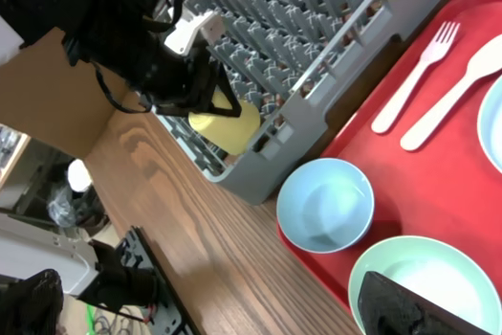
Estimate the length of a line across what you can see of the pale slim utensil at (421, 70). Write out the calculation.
Real size ≈ 16.4 cm
Opposite edges: (377, 132), (455, 23)
Size in the image = √((455 - 377)² + (132 - 23)²) = 134 px
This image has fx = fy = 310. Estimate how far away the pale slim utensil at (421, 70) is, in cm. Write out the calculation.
Distance = focal length × real size / size in the image = 310 × 16.4 / 134 = 37.9 cm
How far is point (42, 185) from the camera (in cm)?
234.5
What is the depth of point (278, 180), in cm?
47.3
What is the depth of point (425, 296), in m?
0.32
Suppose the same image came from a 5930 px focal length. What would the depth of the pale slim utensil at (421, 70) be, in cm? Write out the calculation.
Distance = focal length × real size / size in the image = 5930 × 16.4 / 134 = 725.8 cm
